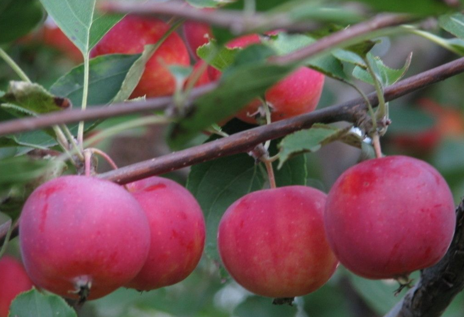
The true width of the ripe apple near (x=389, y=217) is 0.045 meters.
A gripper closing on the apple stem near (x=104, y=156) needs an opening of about 0.002 meters.
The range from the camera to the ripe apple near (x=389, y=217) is 0.357 meters.
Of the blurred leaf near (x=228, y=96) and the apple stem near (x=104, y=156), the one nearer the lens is the blurred leaf.
